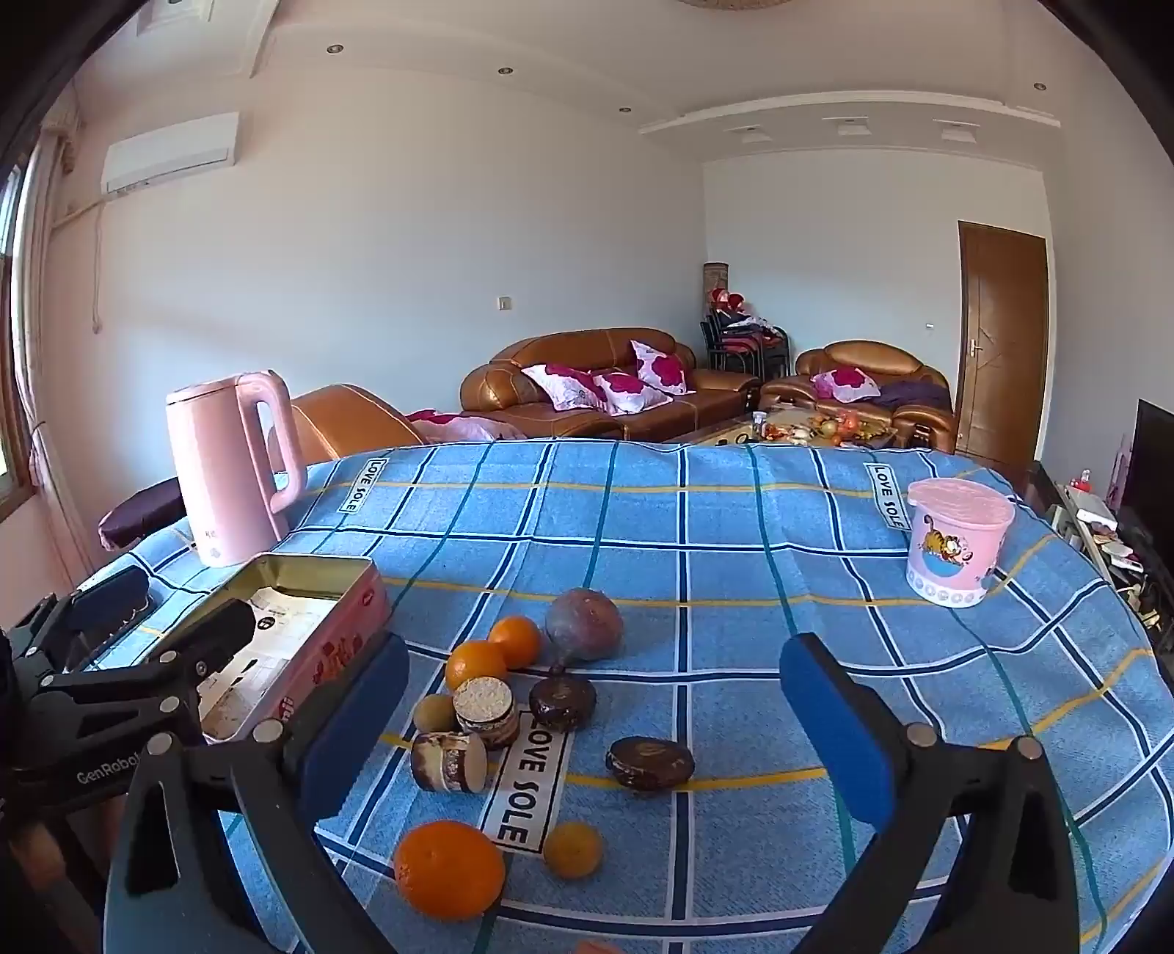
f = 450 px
Q: With zero at the image's left edge, would a horizontal ruler reading at the pink cup exceed one at the purple round fruit at (x=585, y=624)?
A: yes
Q: From the camera's view, is it untrue that the pink cup is not to the right of the purple round fruit at (x=585, y=624)?
A: yes
